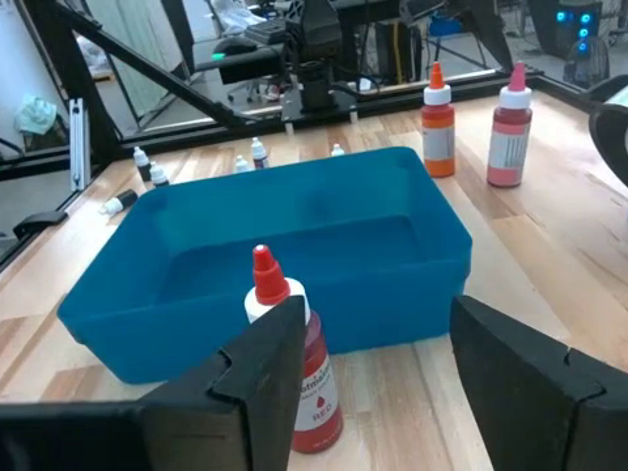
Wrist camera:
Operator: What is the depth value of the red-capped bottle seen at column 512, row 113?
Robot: 0.400 m
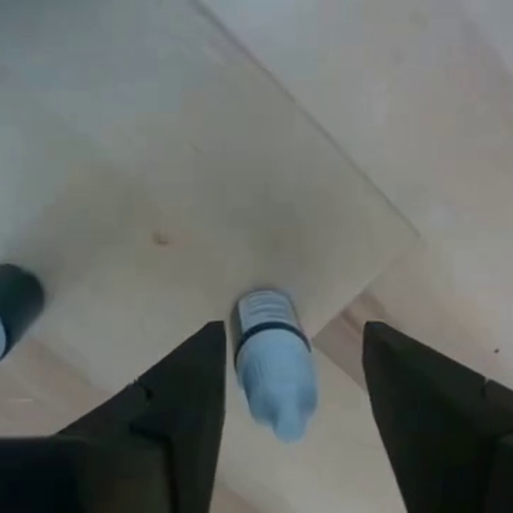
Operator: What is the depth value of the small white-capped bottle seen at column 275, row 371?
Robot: 0.098 m
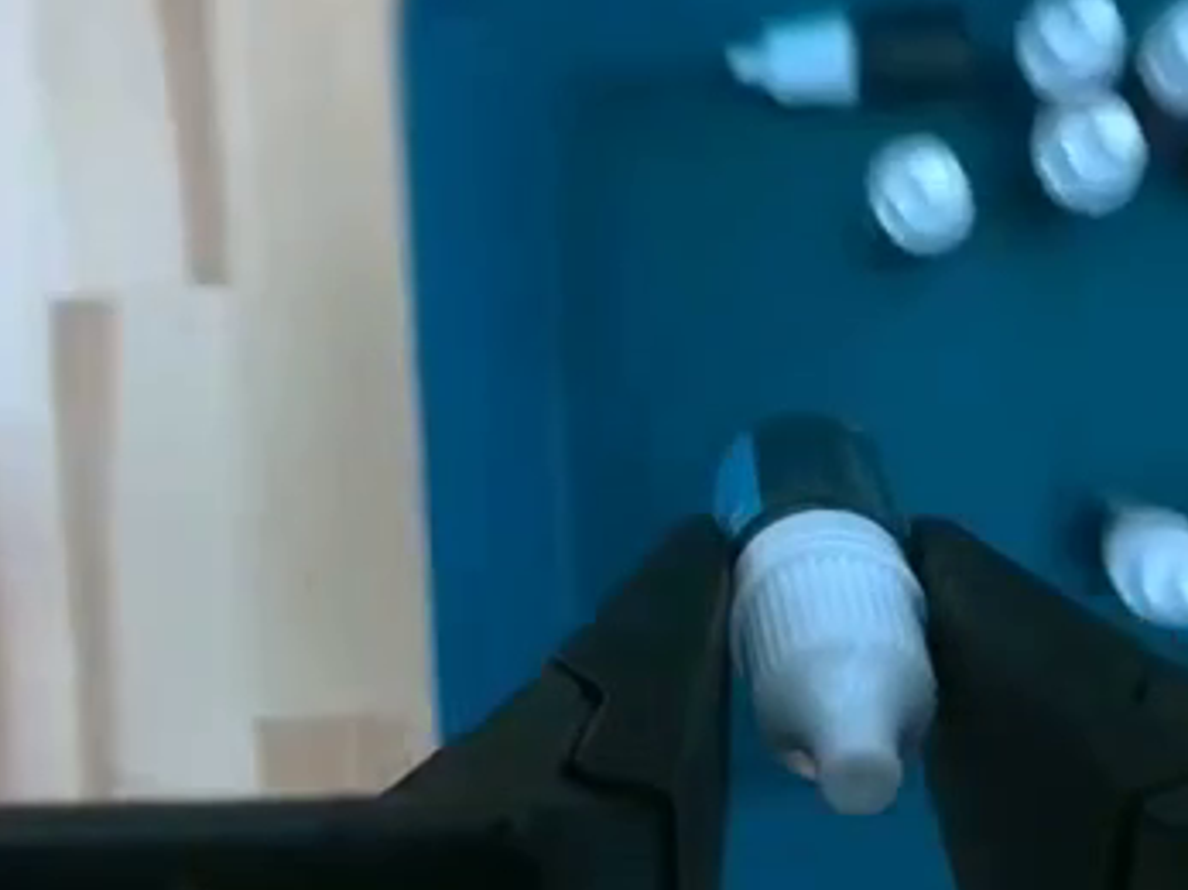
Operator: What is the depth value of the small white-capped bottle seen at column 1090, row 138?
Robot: 0.202 m
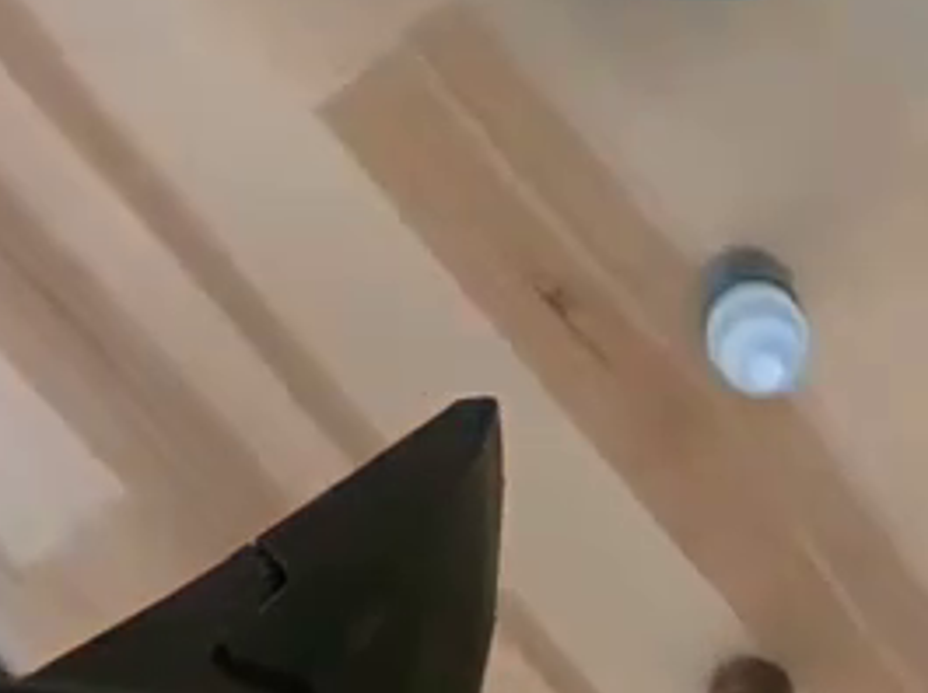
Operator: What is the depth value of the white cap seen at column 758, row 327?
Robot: 0.192 m
